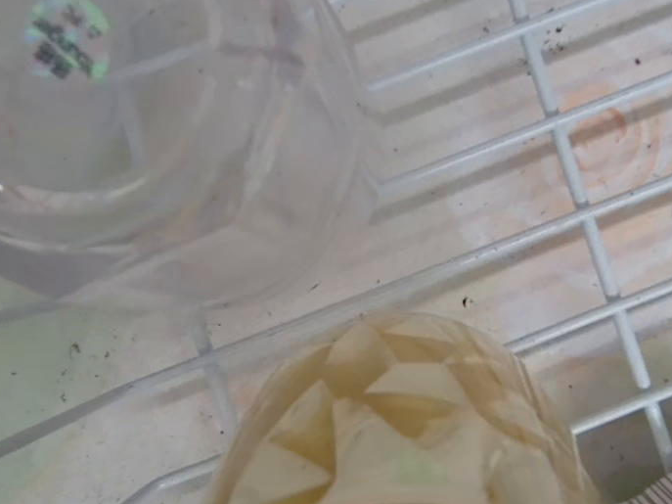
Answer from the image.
- 3D distance between pixel (236, 203) and pixel (165, 32): 2.4 cm.
- further back: pixel (7, 451) or pixel (236, 203): Pixel (7, 451).
- pixel (167, 409) depth value: 20.8 cm.
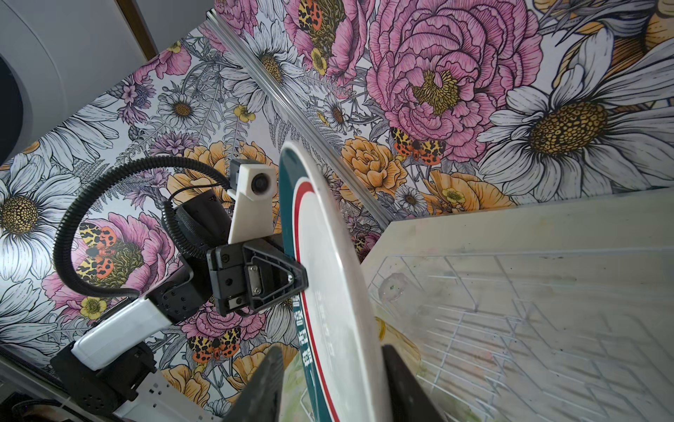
- 3D distance between pixel (477, 169) and pixel (612, 87): 24.1 cm.
- further back: pixel (113, 286) or pixel (612, 87): Pixel (113, 286).
- pixel (477, 169) depth value: 55.5 cm.
